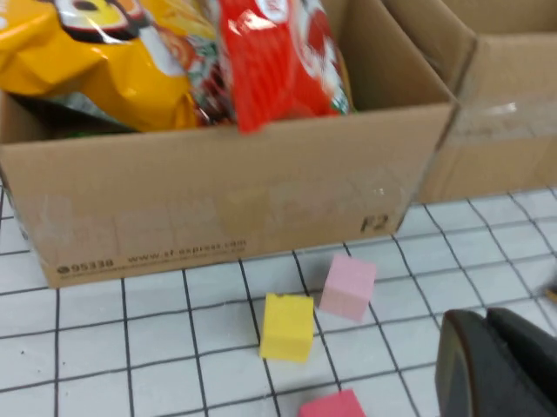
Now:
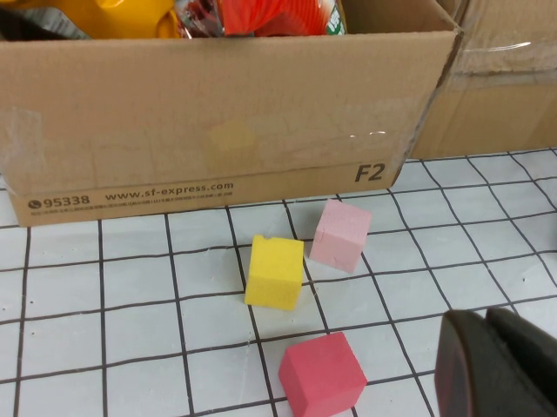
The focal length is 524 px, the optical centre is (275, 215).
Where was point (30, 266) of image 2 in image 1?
[60, 328]
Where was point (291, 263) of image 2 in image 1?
[303, 321]
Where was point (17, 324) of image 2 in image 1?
[52, 385]
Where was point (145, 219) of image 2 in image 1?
[165, 275]
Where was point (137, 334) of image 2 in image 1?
[162, 391]
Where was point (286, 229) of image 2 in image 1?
[296, 280]
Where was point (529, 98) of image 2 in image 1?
[526, 147]
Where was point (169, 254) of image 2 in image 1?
[188, 310]
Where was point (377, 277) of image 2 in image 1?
[383, 326]
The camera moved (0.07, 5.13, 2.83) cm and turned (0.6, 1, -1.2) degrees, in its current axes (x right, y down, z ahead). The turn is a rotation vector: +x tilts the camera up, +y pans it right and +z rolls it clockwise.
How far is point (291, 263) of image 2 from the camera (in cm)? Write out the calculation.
Same point in image 1: (303, 321)
Lens distortion: small
Without the rotation = (303, 321) rotated by (-0.6, -1, 1.2) degrees = (292, 327)
Disparity in y = 327 - 263 = 64 px
Pixels from centre = 327 - 215 = 112 px
Depth = (focal length * move down - pixels from centre * move ahead) / disparity = (524 * 5.13 - 112 * 2.83) / 64 = (2688.12 - 316.96) / 64 = 2371.16 / 64 = 37.0 cm
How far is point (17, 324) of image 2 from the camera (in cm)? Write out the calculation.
Same point in image 1: (52, 385)
Lens distortion: small
Without the rotation = (52, 385) rotated by (-0.6, -1, 1.2) degrees = (37, 388)
Disparity in y = 388 - 324 = 64 px
Pixels from centre = 388 - 215 = 173 px
Depth = (focal length * move down - pixels from centre * move ahead) / disparity = (524 * 5.13 - 173 * 2.83) / 64 = (2688.12 - 489.59) / 64 = 2198.53 / 64 = 34.4 cm
